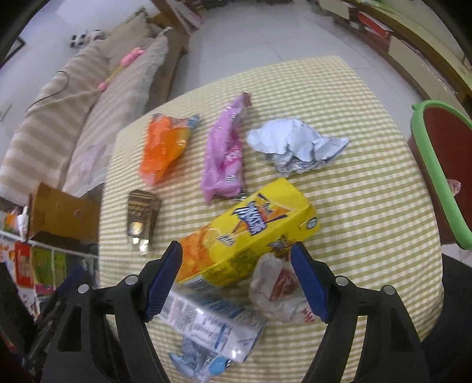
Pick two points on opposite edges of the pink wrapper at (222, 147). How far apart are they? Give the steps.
True size: about 4.5 cm
Endpoints: (205, 146), (242, 149)
Size in the image = sqrt((242 - 205)^2 + (149 - 146)^2) = 37 px
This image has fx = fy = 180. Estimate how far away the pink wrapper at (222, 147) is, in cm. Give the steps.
Distance = focal length * true size / size in the image = 180 * 4.5 / 37 = 21.9 cm
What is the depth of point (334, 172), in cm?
18.1
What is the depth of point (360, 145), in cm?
17.7
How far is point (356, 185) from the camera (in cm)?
16.8
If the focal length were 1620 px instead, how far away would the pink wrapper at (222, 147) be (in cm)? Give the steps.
Distance = focal length * true size / size in the image = 1620 * 4.5 / 37 = 197.0 cm
